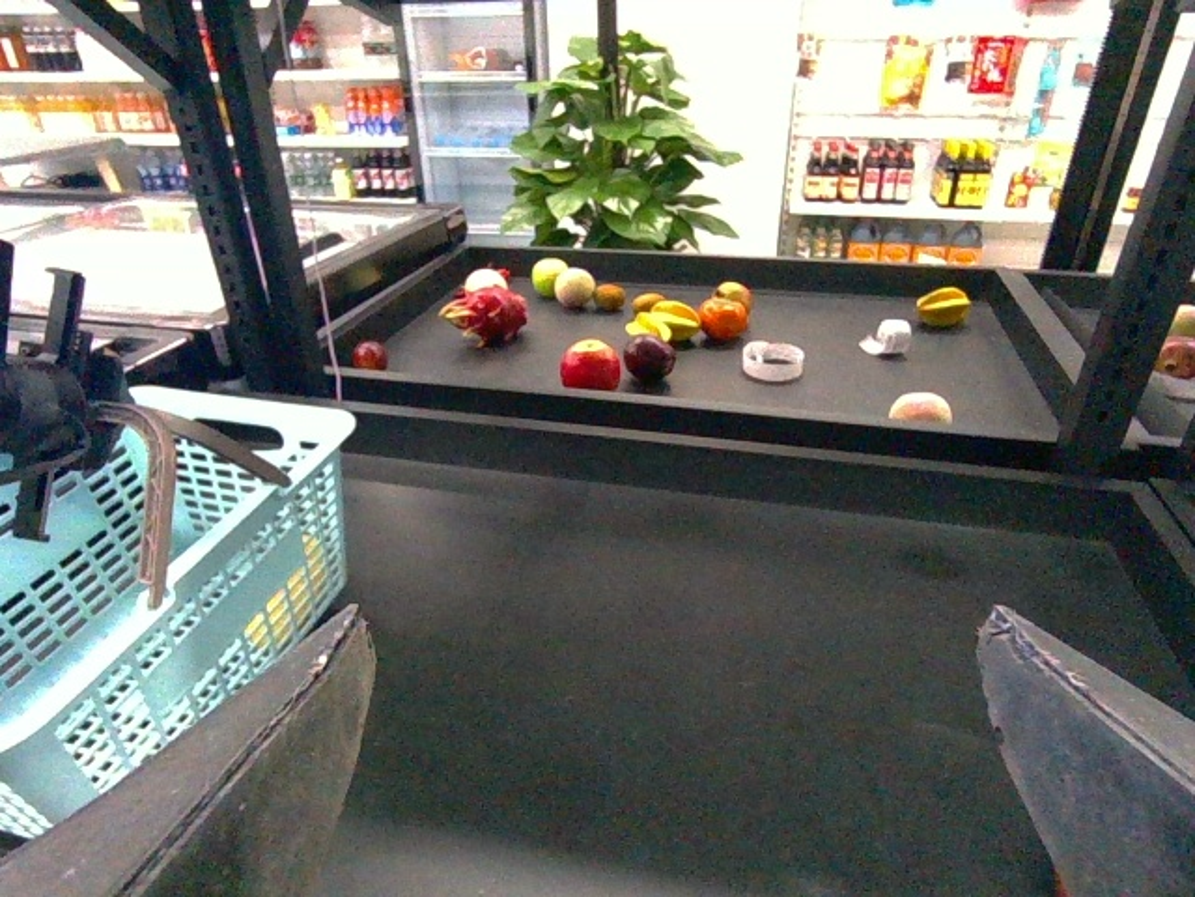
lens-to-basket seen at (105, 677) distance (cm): 41.5
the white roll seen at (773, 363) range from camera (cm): 122.8
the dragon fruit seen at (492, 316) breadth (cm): 12.1
